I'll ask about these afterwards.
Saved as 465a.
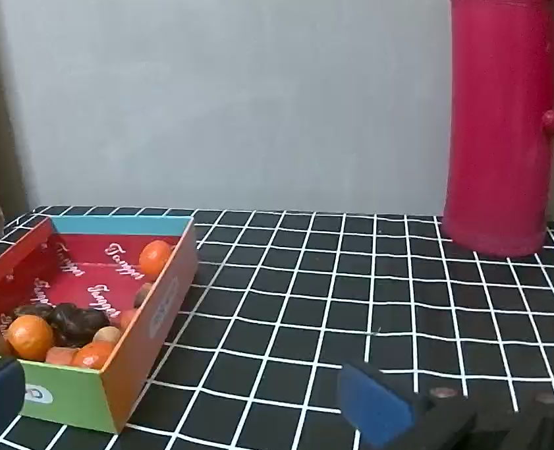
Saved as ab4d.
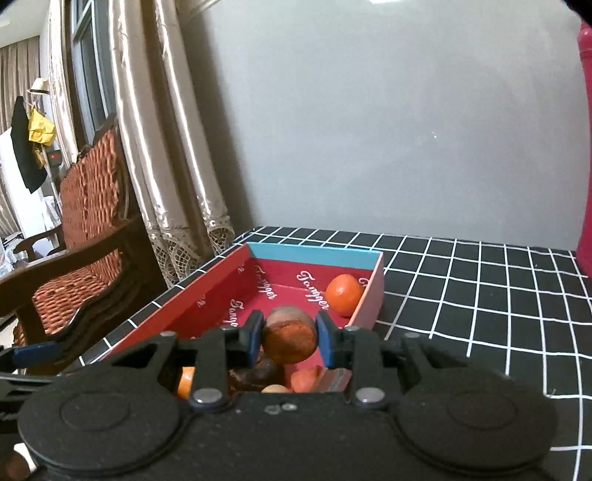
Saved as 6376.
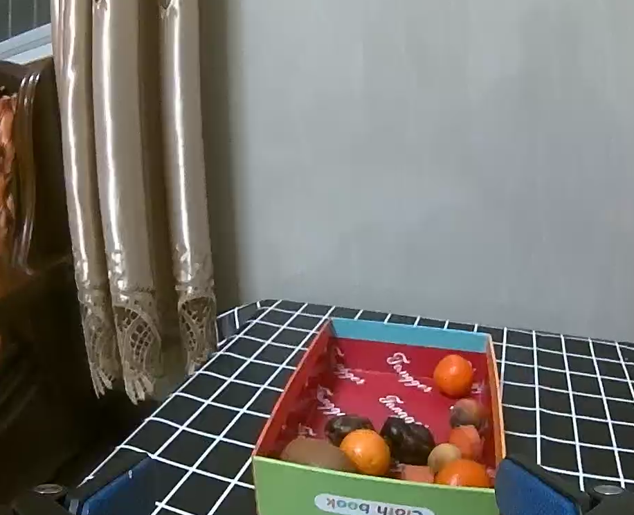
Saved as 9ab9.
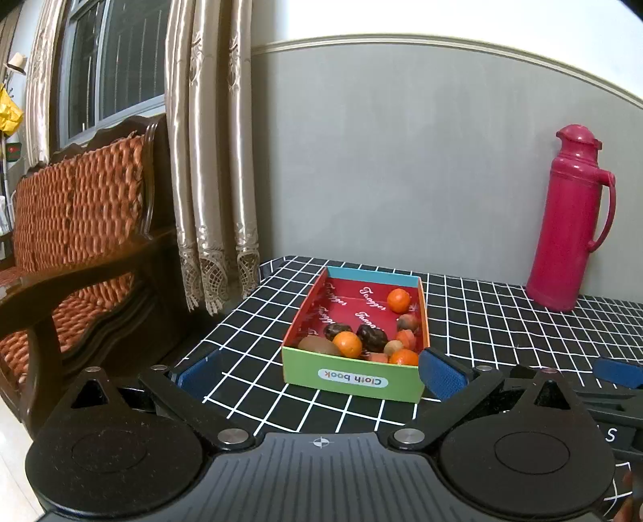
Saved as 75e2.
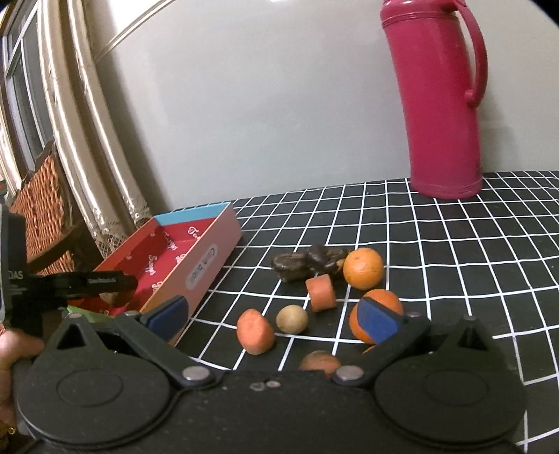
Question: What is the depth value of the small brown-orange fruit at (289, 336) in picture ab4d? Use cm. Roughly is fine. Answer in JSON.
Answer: {"value_cm": 12}

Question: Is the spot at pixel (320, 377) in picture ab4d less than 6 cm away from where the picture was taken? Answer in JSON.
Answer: {"value": false}

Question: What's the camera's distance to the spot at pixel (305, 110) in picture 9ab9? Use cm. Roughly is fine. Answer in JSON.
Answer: {"value_cm": 63}

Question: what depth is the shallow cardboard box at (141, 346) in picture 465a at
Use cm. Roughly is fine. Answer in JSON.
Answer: {"value_cm": 33}

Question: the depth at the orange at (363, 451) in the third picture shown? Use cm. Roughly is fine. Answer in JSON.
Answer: {"value_cm": 35}

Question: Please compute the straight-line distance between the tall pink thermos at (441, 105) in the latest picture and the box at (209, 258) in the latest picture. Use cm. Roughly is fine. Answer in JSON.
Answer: {"value_cm": 37}

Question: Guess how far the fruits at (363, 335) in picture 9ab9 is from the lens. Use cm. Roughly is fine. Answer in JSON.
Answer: {"value_cm": 38}

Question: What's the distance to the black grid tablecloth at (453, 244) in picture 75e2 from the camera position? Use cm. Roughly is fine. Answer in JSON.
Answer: {"value_cm": 24}

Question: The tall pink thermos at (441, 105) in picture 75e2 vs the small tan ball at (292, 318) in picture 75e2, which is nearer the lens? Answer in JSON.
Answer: {"value": "small tan ball"}

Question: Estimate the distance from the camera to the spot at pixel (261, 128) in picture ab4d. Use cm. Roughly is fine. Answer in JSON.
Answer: {"value_cm": 51}

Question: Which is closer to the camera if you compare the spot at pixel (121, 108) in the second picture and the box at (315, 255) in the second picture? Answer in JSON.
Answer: {"value": "box at (315, 255) in the second picture"}

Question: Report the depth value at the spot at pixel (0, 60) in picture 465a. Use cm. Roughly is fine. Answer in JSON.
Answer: {"value_cm": 65}

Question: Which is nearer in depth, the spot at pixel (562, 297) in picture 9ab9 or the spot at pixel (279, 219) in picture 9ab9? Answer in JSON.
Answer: {"value": "spot at pixel (562, 297) in picture 9ab9"}

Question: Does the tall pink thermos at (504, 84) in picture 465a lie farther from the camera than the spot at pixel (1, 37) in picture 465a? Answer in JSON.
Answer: {"value": false}

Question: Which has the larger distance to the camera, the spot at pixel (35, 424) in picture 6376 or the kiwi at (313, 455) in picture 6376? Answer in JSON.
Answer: {"value": "spot at pixel (35, 424) in picture 6376"}

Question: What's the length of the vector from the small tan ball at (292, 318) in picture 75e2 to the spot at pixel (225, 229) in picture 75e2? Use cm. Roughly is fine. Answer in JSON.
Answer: {"value_cm": 19}

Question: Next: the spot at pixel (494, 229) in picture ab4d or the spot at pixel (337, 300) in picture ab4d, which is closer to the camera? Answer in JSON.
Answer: {"value": "spot at pixel (337, 300) in picture ab4d"}

